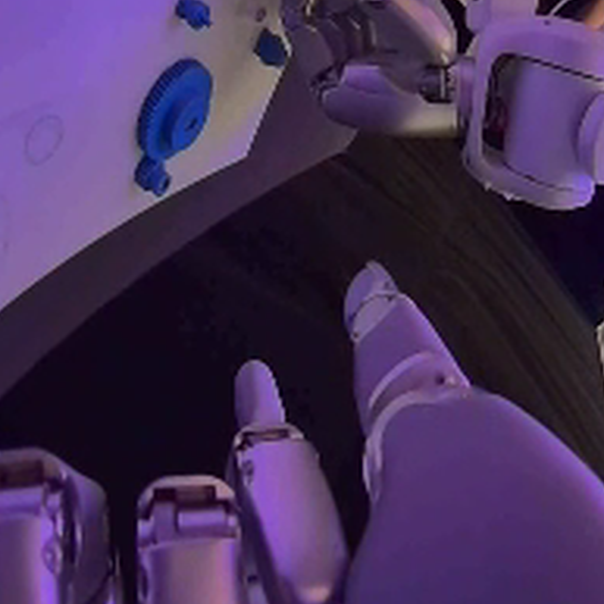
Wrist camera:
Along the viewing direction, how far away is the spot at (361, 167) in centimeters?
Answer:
About 153.5 cm
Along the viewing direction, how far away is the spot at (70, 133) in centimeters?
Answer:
About 22.7 cm
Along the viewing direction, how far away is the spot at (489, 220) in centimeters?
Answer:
About 221.1 cm
